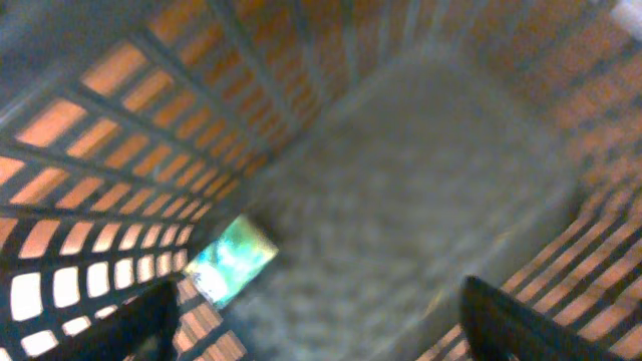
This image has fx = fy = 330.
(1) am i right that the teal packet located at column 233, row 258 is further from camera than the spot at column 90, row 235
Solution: Yep
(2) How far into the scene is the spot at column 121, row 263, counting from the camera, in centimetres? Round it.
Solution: I'd say 25 centimetres.
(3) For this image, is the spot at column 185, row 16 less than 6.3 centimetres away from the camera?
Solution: Nope
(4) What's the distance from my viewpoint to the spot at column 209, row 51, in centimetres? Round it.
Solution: Somewhere near 17 centimetres.
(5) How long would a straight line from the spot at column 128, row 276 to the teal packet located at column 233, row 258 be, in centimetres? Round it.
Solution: Around 8 centimetres, point to point.
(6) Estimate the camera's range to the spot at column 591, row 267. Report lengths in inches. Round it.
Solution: 9 inches from the camera.
